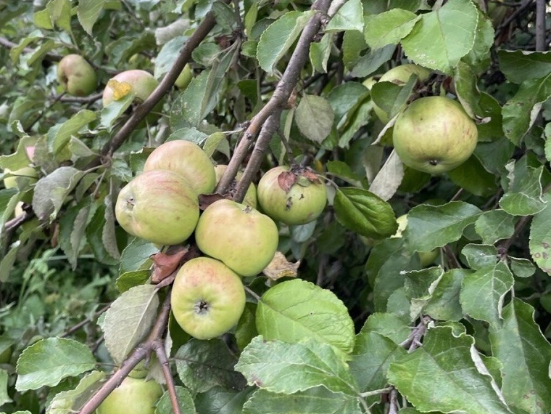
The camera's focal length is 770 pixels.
Which has the larger depth value, the pale green apple at 434,135 or point 419,369?
The pale green apple at 434,135.
How far apart, point to point, are the blemished apple at 237,236 and the pale green apple at 434,135?
18.3 centimeters.
How much is the distance from point 419,369 to point 445,135?
19.9 centimeters.
Please report the distance between the lens and the blemished apple at 237,236.
54.8 centimeters.
